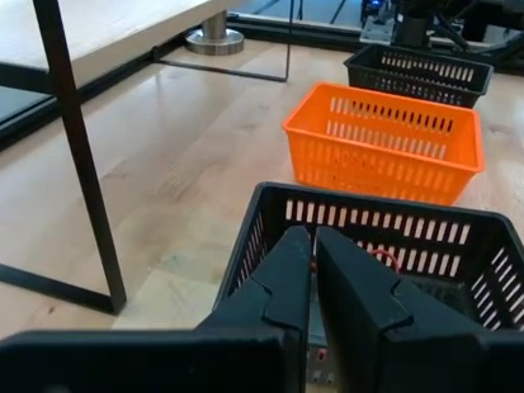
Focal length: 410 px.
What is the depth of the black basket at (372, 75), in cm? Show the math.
True span ≈ 16.8 cm
Edges: (345, 61), (486, 87)
Span in pixels = sqrt((486 - 345)^2 + (87 - 61)^2) = 143 px
Distance = focal length * true span / span in pixels = 410 * 16.8 / 143 = 48.2 cm
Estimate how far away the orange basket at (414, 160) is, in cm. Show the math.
True span ≈ 14.9 cm
Edges: (284, 128), (484, 163)
Span in pixels = sqrt((484 - 284)^2 + (163 - 128)^2) = 203 px
Distance = focal length * true span / span in pixels = 410 * 14.9 / 203 = 30.1 cm
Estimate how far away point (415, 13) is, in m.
0.639
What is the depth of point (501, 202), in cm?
35.7
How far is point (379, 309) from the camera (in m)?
0.064
